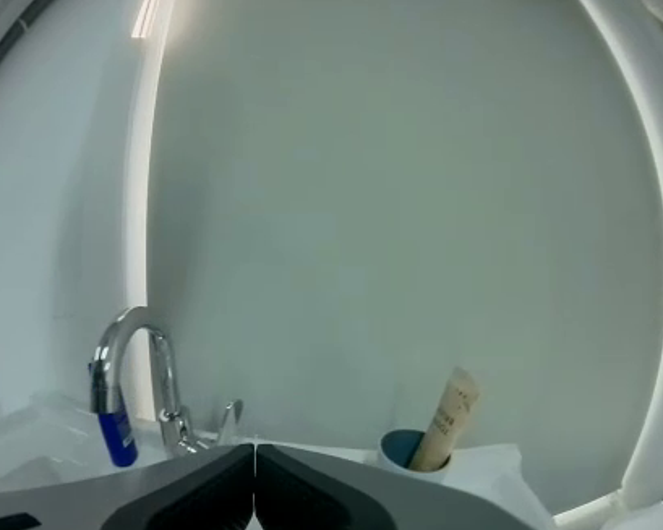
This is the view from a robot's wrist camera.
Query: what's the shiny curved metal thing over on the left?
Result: it's a chrome faucet with a curved neck.
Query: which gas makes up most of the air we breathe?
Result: nitrogen
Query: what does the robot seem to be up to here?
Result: it's not clear from one frame, but the closed gripper seems to be working around a sink area.
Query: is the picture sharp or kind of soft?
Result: it's kind of soft, with fine details like the small printing looking blurry.
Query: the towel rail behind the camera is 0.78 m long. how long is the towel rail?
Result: the towel rail is 0.78 m long.
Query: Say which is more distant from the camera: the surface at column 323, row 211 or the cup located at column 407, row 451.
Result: surface at column 323, row 211
